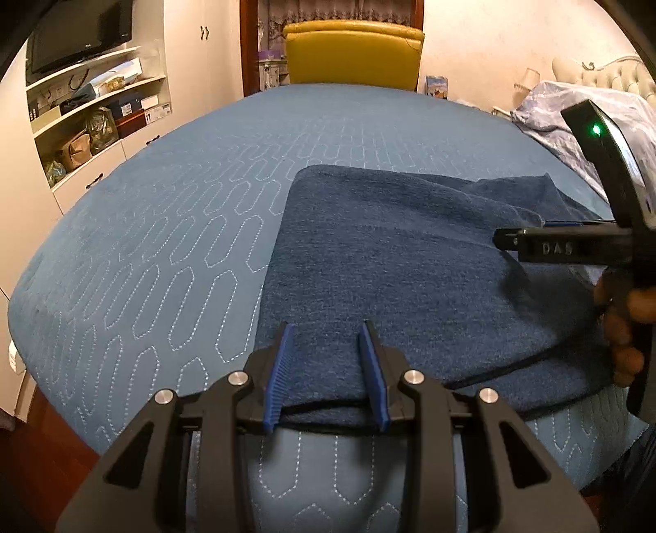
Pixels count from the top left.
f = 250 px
> How much distance separates the camera from the blue quilted bed @ <164, 246>? I need it in millimetres.
175
> Give me the range from the camera to the yellow chair @ <355, 53>. I need it in millimetres.
1111
> Point <137, 259> and point <277, 89>: how much farther off is the second one? I need it in millimetres.
814
> At what distance from the camera does point <365, 88> appear? I need it in millimetres.
1045
> camera to point <471, 246> distance pls
I need it in millimetres.
157
